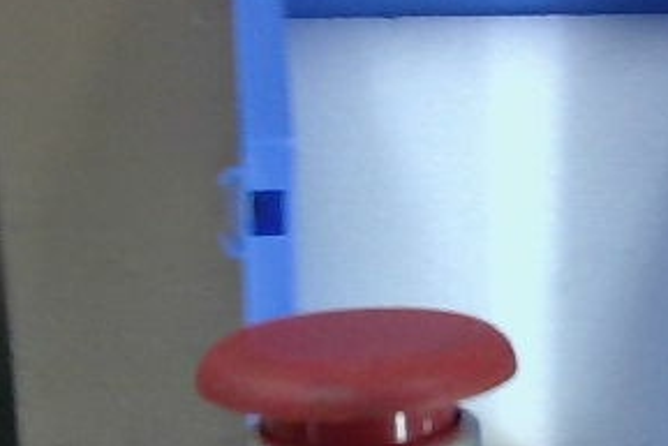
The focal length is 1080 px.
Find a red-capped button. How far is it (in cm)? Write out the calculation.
Pixel: (340, 382)
Edges: (202, 391), (511, 372)
Size in the image = √((511 - 202)² + (391 - 372)²) = 310 px
Physical size ≈ 4.1 cm
Distance = focal length × physical size / size in the image = 1080 × 4.1 / 310 = 14.3 cm
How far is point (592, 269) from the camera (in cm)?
36.1
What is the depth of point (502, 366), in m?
0.143
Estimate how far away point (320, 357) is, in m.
0.138
